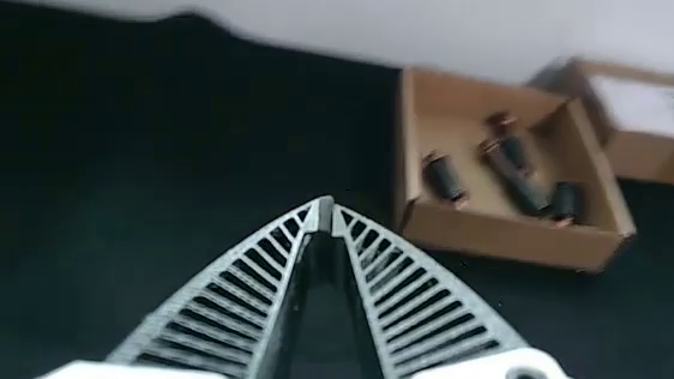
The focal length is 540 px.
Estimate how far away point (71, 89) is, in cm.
45.8
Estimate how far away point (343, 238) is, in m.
0.12
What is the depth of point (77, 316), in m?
0.32
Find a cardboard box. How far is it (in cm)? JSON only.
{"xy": [444, 109], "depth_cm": 56.2}
